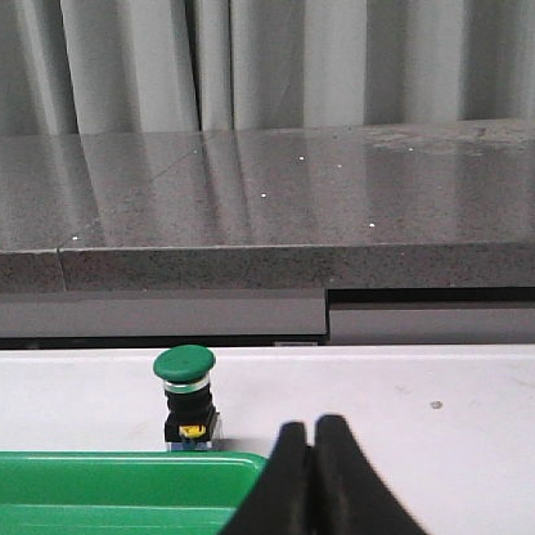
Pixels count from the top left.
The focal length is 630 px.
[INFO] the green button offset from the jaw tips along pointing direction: 26 centimeters
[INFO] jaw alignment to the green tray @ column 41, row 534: 16 centimeters left / 19 centimeters down
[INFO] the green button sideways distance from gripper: 8 centimeters left
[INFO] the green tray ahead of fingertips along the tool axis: 20 centimeters
